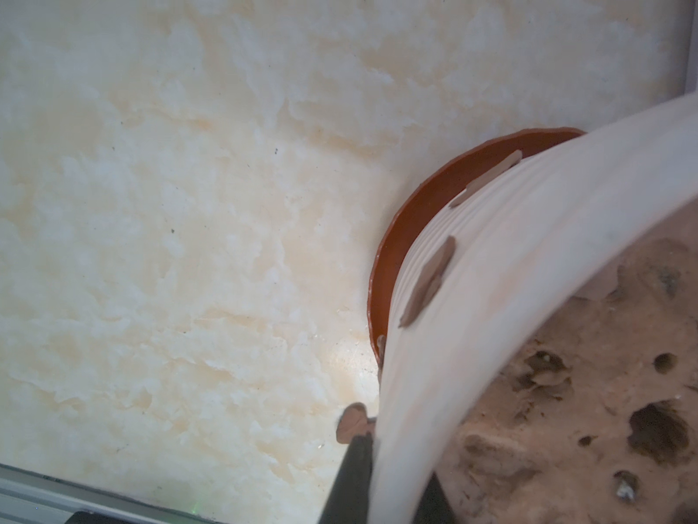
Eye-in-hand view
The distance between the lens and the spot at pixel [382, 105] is 0.190 meters.
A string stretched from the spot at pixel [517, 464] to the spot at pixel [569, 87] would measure 0.201 meters.
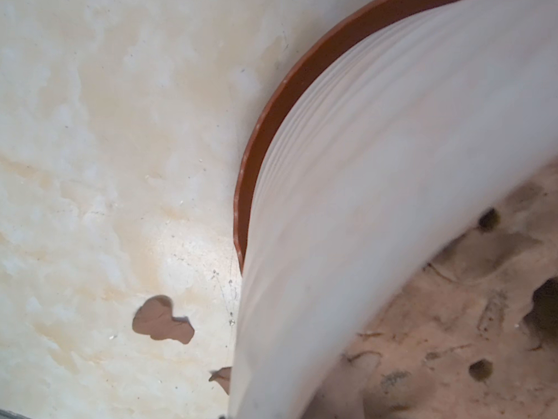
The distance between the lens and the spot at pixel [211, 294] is 0.247 meters.
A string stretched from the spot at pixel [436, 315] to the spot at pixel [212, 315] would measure 0.170 meters.
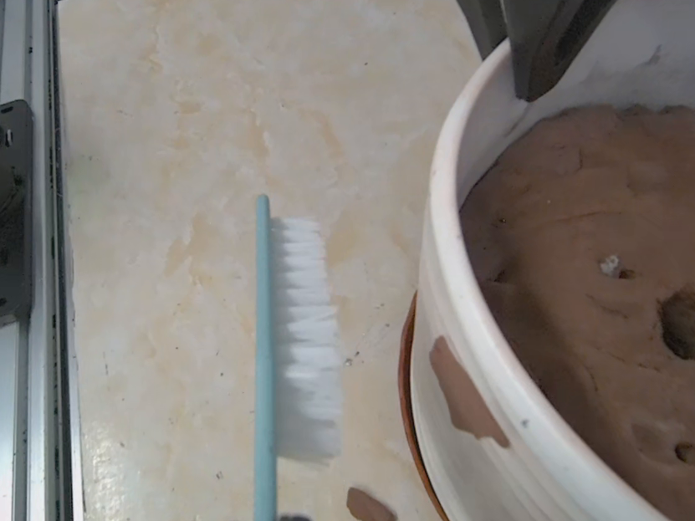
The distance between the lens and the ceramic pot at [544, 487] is 0.143 meters.
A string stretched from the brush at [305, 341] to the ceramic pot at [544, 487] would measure 0.067 meters.
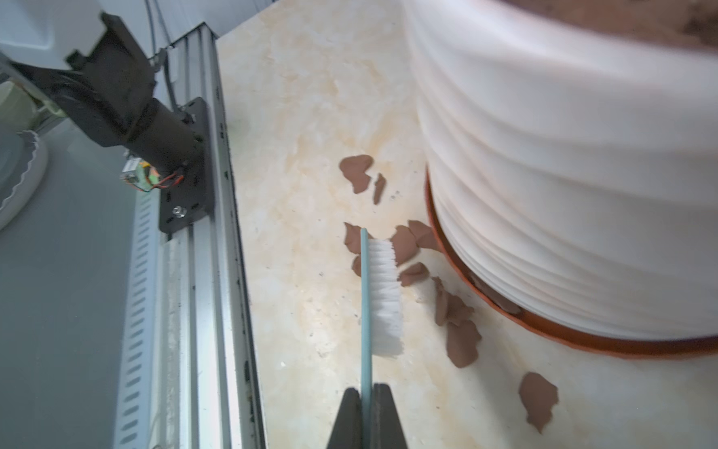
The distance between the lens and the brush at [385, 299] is 0.109 meters.
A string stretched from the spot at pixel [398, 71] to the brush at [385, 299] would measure 0.274 meters.
